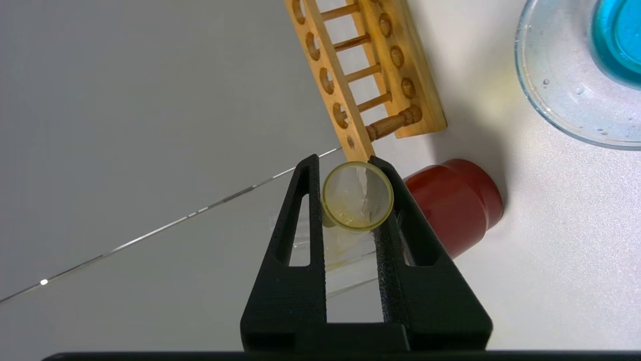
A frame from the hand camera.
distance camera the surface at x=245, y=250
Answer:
Approximately 17.6 inches
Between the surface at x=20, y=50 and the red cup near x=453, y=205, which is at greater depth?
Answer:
The surface at x=20, y=50
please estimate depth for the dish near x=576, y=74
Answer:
Approximately 6.6 inches
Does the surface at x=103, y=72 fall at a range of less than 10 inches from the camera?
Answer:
No
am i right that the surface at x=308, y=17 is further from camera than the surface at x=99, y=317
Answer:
No
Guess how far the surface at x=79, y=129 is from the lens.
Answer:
Approximately 14.7 inches
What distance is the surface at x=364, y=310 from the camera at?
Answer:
Approximately 20.3 inches
